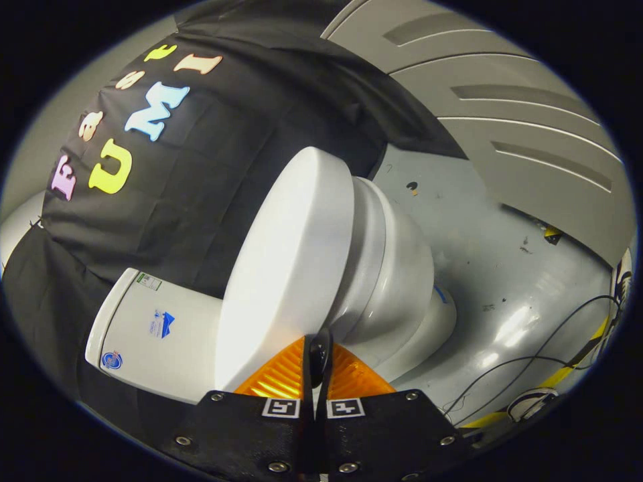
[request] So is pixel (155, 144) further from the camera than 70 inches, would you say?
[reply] no
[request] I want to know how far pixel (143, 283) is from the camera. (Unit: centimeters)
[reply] 35.6 centimeters
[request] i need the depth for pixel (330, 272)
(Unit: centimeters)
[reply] 12.5 centimeters
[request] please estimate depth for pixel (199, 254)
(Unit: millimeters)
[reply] 941 millimeters
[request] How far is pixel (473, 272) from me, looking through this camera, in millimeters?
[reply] 384 millimeters
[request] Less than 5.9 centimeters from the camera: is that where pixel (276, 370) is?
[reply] no
